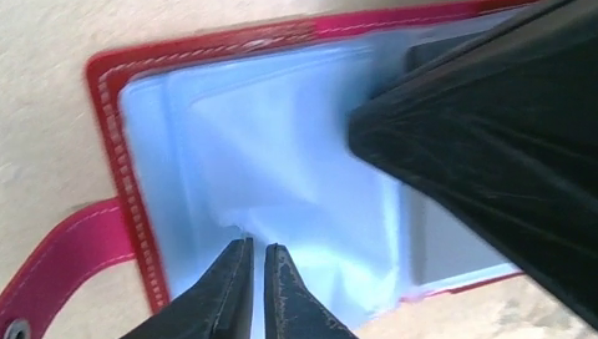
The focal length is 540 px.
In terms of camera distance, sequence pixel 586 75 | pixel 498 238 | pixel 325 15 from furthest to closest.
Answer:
pixel 325 15
pixel 498 238
pixel 586 75

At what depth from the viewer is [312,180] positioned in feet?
0.51

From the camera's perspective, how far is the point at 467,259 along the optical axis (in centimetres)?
18.3

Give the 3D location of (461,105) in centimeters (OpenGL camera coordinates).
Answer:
(3.4, 1.3, -11.2)

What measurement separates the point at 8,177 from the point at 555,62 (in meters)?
0.13

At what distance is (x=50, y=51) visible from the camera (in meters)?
0.13

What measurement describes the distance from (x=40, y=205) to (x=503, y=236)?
0.12 m

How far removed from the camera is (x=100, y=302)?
163mm

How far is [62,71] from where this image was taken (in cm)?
12.9

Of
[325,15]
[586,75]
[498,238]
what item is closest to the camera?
[586,75]

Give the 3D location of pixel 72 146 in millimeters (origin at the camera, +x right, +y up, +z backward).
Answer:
(-59, 6, -138)

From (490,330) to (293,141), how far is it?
12.8 cm

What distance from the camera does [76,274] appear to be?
0.15 meters

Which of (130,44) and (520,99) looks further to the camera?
(130,44)

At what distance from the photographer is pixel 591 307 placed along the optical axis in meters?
0.10

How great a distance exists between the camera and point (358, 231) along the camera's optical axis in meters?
0.17

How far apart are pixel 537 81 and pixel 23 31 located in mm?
112

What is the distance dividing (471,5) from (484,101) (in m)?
0.05

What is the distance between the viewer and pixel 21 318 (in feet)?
0.41

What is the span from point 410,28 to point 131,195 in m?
0.09

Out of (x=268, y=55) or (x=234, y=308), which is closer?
(x=234, y=308)

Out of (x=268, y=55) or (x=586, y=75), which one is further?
(x=268, y=55)

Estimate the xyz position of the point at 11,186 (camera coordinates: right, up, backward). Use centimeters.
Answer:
(-7.6, -0.4, -13.9)
